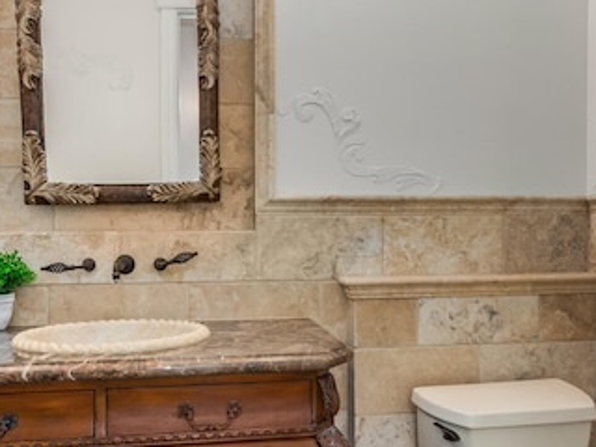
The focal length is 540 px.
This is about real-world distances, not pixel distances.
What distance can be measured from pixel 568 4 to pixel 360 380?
4.71 feet

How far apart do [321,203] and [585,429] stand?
0.97 meters

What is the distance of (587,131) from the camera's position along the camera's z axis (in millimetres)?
1887

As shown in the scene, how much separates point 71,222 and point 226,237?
47cm

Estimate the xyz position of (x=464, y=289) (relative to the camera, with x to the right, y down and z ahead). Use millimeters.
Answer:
(523, 211, 1726)

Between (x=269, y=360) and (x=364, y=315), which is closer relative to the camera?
(x=269, y=360)

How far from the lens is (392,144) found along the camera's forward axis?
5.74ft

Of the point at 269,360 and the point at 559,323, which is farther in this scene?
the point at 559,323

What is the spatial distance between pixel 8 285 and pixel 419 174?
4.18 feet

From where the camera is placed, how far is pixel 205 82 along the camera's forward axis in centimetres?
165

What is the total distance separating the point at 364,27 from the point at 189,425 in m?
1.29

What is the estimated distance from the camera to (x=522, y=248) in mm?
1826

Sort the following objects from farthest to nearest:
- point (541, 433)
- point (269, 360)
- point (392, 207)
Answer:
point (392, 207) → point (541, 433) → point (269, 360)

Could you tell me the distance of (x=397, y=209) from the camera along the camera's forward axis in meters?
1.74

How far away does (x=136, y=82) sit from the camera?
1.63 meters

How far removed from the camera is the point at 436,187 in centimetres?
177

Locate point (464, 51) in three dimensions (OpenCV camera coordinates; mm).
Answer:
(539, -560, 1804)

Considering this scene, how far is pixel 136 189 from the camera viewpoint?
5.29 feet

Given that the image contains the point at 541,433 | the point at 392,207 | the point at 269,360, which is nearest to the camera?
the point at 269,360

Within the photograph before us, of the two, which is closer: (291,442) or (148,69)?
(291,442)

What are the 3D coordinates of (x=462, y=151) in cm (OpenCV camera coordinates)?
(53, -23, 180)

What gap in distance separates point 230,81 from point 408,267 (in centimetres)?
82

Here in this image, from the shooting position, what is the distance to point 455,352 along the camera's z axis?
1.72m
